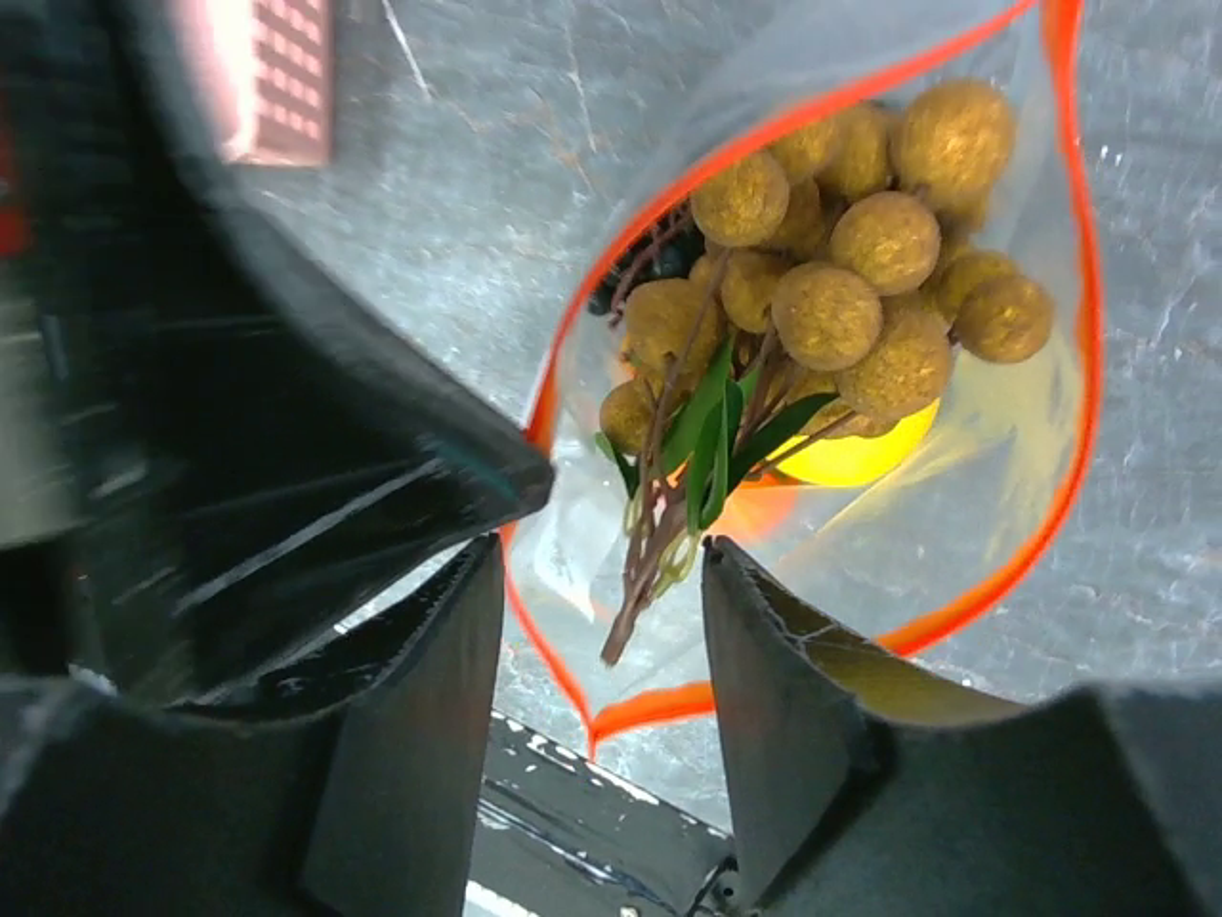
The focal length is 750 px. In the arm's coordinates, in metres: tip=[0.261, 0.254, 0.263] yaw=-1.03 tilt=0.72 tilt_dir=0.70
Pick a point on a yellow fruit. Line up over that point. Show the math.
Yellow fruit: at (739, 205)
Going straight down, the gripper lands at: (630, 489)
Error right in the picture: about 0.026 m
Error up in the picture: about 0.070 m
Picture right, in the arm's axes = (cos(yaw), sin(yaw)) = (cos(-1.03), sin(-1.03)) = (0.515, -0.857)
Picture up, in the arm's axes = (-sin(yaw), cos(yaw)) = (0.857, 0.515)
Move = error right * picture right + error up * picture up = 0.026 * (0.515, -0.857) + 0.070 * (0.857, 0.515) = (0.073, 0.014) m
Goal = tip + move = (0.261, 0.254) + (0.073, 0.014) = (0.334, 0.268) m
Length of the move = sqrt(0.073^2 + 0.014^2) = 0.074 m
Lined up before the move (within 0.02 m)? 0.074 >= 0.02, so no
